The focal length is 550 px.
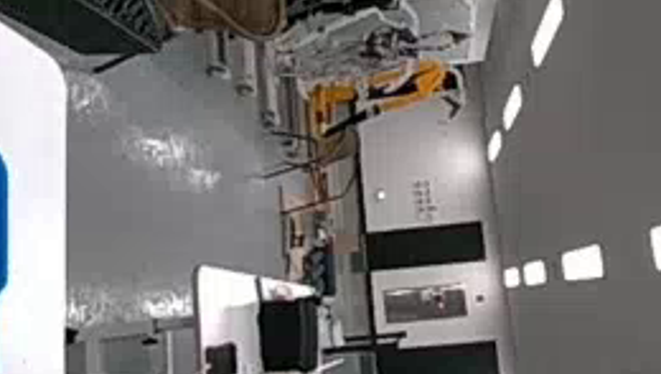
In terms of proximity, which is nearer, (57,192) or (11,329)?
(11,329)

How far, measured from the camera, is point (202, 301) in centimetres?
120.9

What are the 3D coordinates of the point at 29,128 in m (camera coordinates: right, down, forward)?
(-0.346, -0.067, 0.657)

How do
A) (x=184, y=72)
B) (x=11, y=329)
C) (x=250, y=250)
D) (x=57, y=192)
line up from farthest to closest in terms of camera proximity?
(x=250, y=250) > (x=184, y=72) > (x=57, y=192) > (x=11, y=329)

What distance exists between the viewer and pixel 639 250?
11.913 feet

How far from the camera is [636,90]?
3.480 m

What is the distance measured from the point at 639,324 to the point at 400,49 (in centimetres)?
269.4

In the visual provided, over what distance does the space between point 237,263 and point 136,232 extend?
117.1cm

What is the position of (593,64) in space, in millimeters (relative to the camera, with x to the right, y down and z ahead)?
(2055, -954, 4214)

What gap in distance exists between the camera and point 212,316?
4.095 ft

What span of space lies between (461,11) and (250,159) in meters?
2.022

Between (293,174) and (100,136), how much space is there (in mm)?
2998

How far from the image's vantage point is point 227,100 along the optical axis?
387.6 centimetres

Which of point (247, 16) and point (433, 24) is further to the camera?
point (433, 24)

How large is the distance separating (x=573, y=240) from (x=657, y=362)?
1756mm

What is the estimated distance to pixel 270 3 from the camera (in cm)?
213.2

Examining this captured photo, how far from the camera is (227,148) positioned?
3.723 metres

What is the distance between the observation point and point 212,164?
3.424 m

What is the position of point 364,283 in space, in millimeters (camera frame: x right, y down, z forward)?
(535, 1491, 8395)

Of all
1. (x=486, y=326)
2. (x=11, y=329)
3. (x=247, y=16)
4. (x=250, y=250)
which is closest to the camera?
(x=11, y=329)

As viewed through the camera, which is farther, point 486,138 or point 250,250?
point 486,138

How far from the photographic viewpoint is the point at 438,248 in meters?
8.331

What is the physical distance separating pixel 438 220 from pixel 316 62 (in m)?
4.331
